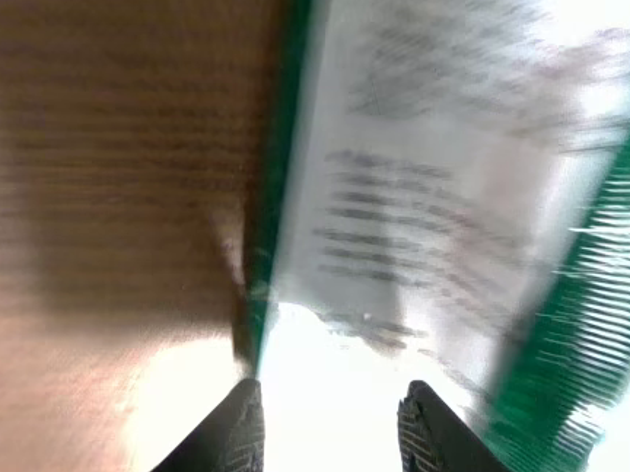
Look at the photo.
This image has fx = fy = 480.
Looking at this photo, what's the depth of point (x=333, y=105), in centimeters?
Maybe 9 cm.
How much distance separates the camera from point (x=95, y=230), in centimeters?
9 cm.
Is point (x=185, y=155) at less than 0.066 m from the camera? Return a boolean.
False
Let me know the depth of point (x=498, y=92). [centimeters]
It's about 9 cm away.
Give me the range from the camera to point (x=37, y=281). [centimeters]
It's roughly 9 cm from the lens.
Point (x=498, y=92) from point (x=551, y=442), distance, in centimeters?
Roughly 9 cm in a straight line.
